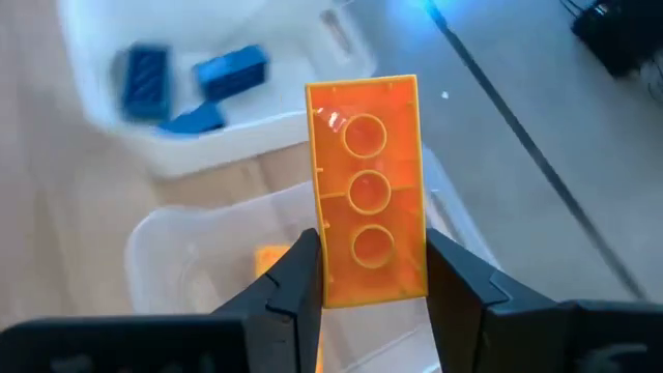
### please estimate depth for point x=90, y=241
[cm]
24.0 centimeters.

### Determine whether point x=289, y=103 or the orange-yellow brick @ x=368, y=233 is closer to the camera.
The orange-yellow brick @ x=368, y=233.

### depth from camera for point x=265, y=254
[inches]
9.3 inches.

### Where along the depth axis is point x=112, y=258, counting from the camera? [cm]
23.9 centimeters.

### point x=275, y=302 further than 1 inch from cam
Yep.

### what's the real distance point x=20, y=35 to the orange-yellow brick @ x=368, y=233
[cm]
38.4 centimeters.

